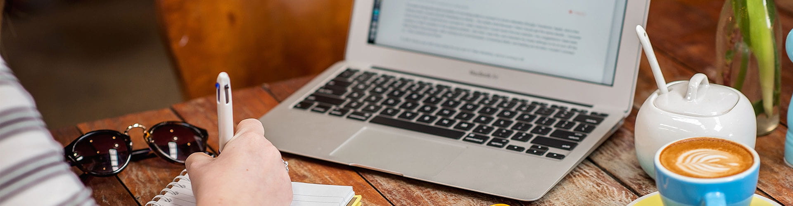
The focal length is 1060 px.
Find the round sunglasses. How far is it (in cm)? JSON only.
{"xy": [120, 146], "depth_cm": 92.3}
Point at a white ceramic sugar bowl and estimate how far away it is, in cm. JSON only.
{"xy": [692, 116], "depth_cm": 82.7}
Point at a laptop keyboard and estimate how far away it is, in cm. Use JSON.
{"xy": [455, 112], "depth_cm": 99.5}
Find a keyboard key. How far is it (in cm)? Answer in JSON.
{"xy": [418, 127], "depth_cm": 96.8}
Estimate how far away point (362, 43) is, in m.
1.111
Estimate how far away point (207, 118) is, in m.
1.044
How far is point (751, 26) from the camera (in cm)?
90.1
